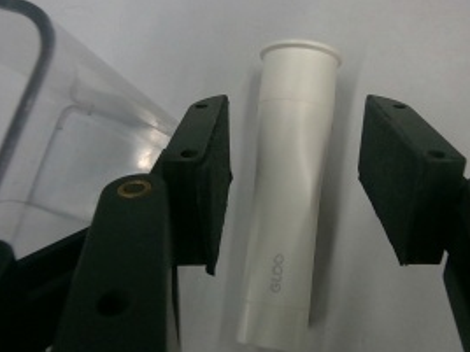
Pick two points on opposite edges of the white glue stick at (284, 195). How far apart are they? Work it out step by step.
Physical span ≈ 1.9 cm
Opposite edges: (254, 193), (320, 198)
Span in pixels = sqrt((320 - 254)^2 + (198 - 193)^2) = 66 px
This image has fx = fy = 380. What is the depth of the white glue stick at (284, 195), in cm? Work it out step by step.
Depth = focal length * physical span / span in pixels = 380 * 1.9 / 66 = 10.9 cm
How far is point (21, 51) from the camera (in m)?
0.153
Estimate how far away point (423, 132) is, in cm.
8.4
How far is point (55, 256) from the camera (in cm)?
6.7
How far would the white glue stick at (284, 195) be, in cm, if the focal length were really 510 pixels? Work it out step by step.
Depth = focal length * physical span / span in pixels = 510 * 1.9 / 66 = 14.7 cm
